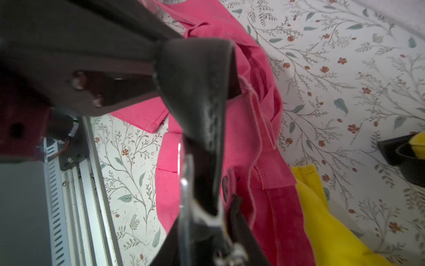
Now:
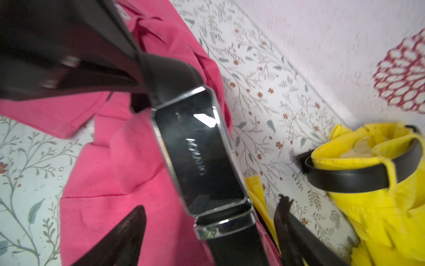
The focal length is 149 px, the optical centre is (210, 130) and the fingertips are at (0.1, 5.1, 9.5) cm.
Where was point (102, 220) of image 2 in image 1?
[175, 188]
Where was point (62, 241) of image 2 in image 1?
[156, 199]
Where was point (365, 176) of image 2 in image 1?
out of view
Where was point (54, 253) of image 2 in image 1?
[152, 206]
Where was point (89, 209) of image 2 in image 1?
[168, 179]
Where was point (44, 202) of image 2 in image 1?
[145, 174]
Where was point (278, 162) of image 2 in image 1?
[351, 149]
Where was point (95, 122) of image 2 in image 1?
[169, 119]
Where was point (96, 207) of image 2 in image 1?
[172, 178]
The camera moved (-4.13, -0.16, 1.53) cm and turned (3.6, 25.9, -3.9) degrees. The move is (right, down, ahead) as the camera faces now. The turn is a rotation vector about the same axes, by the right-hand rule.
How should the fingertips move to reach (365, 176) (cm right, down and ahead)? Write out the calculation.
Same point in image 1: out of view, so can't triangulate
Estimated depth ≈ 22.3 cm
Right of the camera ≈ 23.2 cm
Down from the camera ≈ 6.5 cm
From the fingertips = (right, down, depth) - fingertips = (23.2, 6.5, 22.3) - (0.1, 5.1, 9.5) = (23.1, 1.4, 12.8) cm
Between the fingers? no
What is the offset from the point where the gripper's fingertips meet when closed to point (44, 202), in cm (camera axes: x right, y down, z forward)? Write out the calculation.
Same point in image 1: (145, 174)
Lens distortion: small, but non-square pixels can throw off triangulation
Estimated depth ≈ 20.1 cm
Right of the camera ≈ -22.5 cm
Down from the camera ≈ 9.2 cm
From the fingertips = (right, down, depth) - fingertips = (-22.5, 9.2, 20.1) - (0.1, 5.1, 9.5) = (-22.6, 4.1, 10.6) cm
Between the fingers? no
